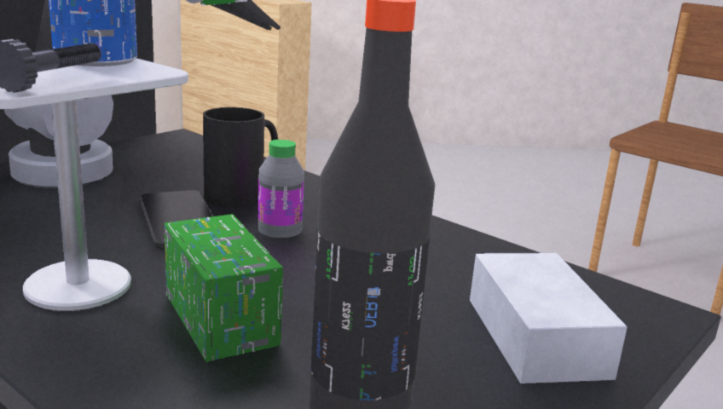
**How far away from the viewer does the spot at x=636, y=319 sit?**
About 71.5 centimetres from the camera.

**please estimate depth for the bottle located at x=373, y=233**
It's 45.4 centimetres away.

**Estimate how far from the lens the mug located at x=234, y=154 is.**
That's 89.7 centimetres.

